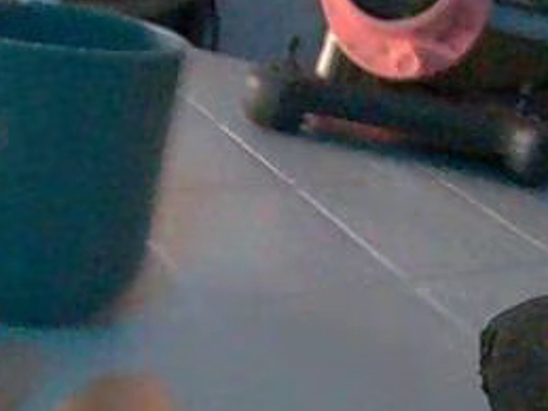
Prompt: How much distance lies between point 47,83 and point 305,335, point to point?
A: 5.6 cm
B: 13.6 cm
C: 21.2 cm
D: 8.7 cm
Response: B

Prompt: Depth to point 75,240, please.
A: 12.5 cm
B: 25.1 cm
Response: B

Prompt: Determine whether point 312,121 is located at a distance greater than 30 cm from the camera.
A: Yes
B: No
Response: A

